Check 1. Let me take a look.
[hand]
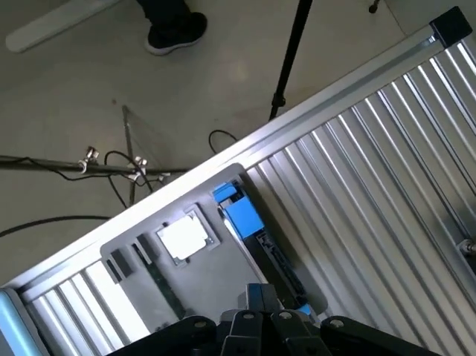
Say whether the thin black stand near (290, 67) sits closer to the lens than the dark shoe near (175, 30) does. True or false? true
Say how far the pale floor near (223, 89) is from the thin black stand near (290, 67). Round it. My estimate is 24 in.
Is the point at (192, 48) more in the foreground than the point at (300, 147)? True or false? false
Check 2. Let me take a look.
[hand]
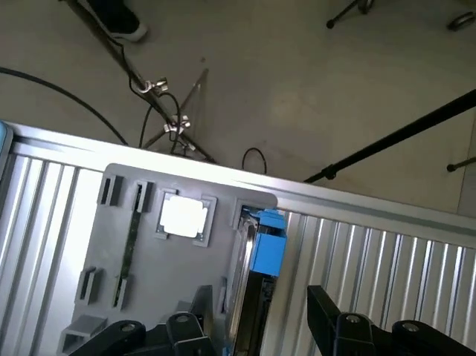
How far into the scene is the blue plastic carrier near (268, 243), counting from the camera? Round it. I'd estimate 8 in.
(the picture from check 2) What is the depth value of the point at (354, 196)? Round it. It's roughly 14 in from the lens.
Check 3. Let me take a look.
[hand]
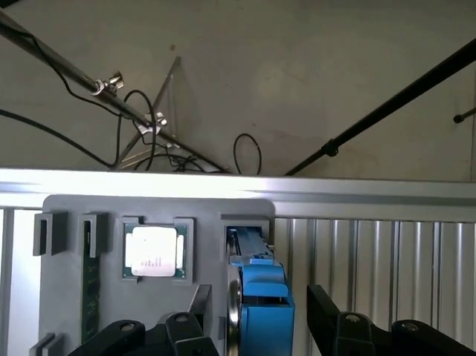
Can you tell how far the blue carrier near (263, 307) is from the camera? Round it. Around 4 in.
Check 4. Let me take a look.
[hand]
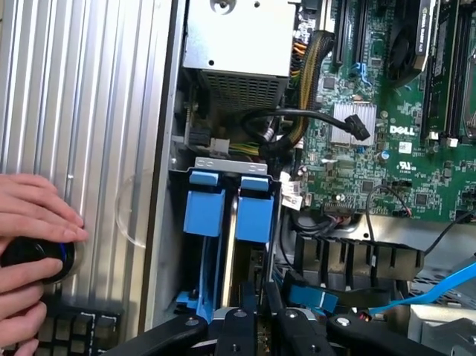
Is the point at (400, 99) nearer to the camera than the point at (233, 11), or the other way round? The closer one is the point at (233, 11).
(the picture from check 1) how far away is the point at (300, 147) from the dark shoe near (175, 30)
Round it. It's about 40 in.
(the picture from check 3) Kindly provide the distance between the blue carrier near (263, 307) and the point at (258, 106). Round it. It comes to 42 in.
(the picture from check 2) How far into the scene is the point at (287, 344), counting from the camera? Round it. Estimated at 14 in.
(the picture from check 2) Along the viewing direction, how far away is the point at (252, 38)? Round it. That's 49 in.
